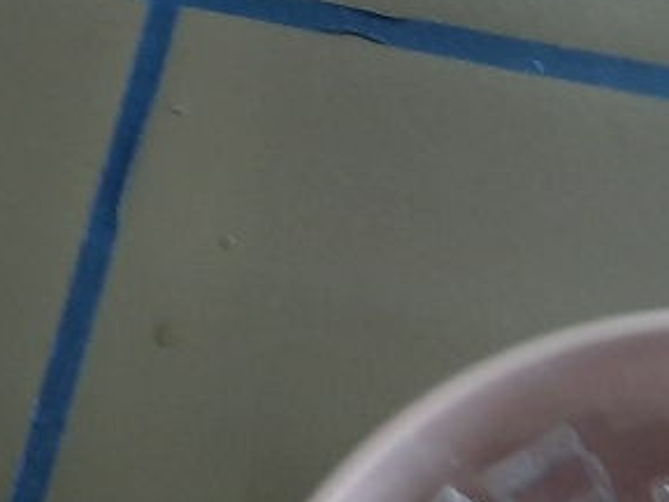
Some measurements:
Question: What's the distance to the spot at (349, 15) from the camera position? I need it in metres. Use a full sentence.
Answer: The camera depth at the spot at (349, 15) is 0.32 m.

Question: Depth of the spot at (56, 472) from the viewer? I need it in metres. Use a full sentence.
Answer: The range from the camera to the spot at (56, 472) is 0.30 m.

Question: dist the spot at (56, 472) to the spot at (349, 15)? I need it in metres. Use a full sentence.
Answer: Taking depth into account, the spot at (56, 472) and the spot at (349, 15) are 0.16 m apart.

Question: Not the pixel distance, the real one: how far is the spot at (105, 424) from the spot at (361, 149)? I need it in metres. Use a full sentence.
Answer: Going straight from the spot at (105, 424) to the spot at (361, 149) covers 0.11 m.

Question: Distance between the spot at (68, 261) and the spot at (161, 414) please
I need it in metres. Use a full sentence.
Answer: A string stretched from the spot at (68, 261) to the spot at (161, 414) would measure 0.05 m.

